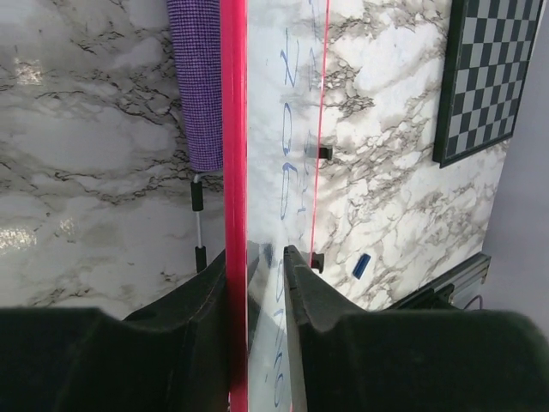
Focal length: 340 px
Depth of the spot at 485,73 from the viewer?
I'd say 58 centimeters.
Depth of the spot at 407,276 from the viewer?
I'd say 67 centimeters.
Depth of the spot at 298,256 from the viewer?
I'd say 13 centimeters.
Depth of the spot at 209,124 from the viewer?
I'd say 27 centimeters.
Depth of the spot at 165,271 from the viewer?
I'd say 33 centimeters.
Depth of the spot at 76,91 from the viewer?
I'd say 24 centimeters.
